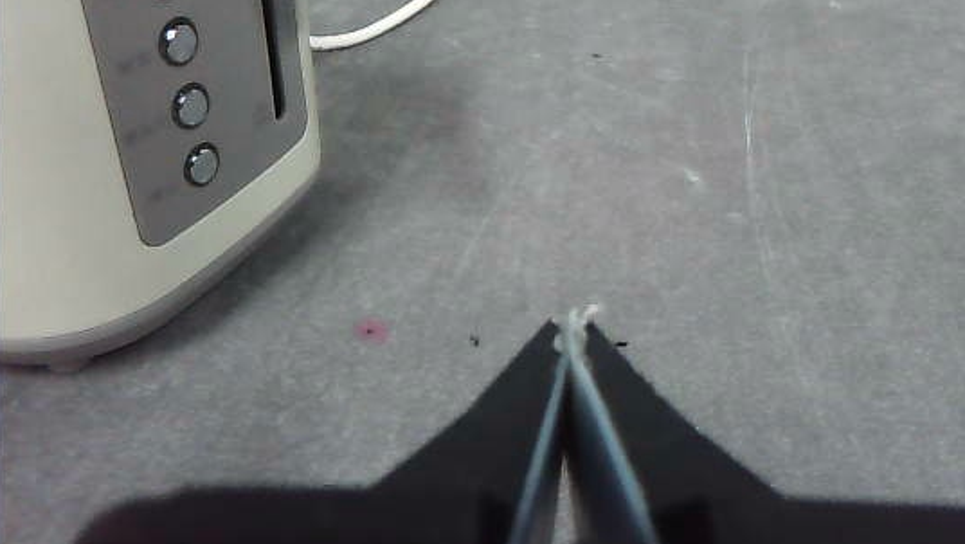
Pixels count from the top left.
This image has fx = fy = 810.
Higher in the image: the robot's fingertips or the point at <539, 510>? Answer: the robot's fingertips
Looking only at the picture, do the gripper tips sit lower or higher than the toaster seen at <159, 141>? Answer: lower
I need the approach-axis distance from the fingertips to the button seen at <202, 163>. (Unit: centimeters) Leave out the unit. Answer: 12.3
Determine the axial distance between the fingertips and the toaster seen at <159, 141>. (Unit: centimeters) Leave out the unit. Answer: 10.8
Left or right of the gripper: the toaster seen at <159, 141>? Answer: left
